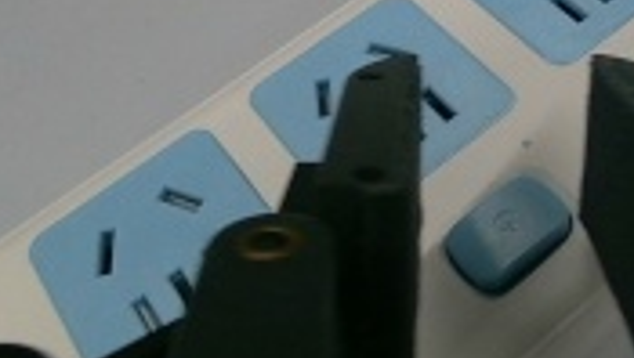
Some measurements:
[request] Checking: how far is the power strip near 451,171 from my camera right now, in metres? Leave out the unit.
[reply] 0.121
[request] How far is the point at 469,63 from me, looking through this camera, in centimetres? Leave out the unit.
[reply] 12.9
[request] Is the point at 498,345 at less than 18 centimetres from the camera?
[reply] Yes
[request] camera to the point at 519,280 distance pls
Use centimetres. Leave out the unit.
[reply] 11.0
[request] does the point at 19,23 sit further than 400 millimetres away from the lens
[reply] No
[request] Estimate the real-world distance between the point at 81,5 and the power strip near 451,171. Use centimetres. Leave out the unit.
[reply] 12.1
